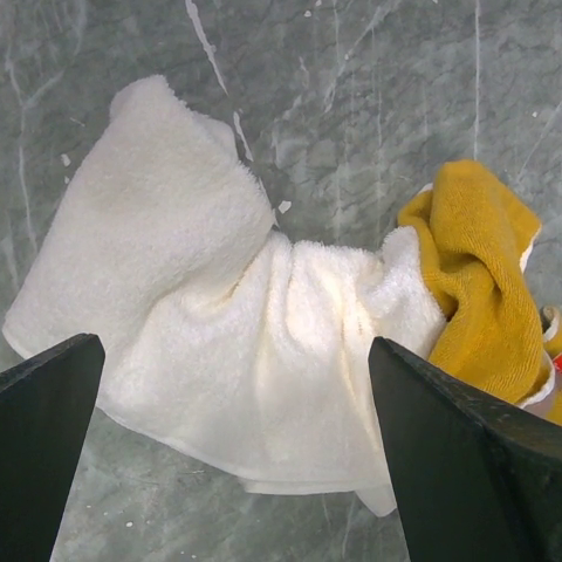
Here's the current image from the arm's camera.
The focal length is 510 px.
**Question:** The yellow towel seen at (473, 223): nearer than 300 millimeters to the end effector's fingertips?
**Answer:** yes

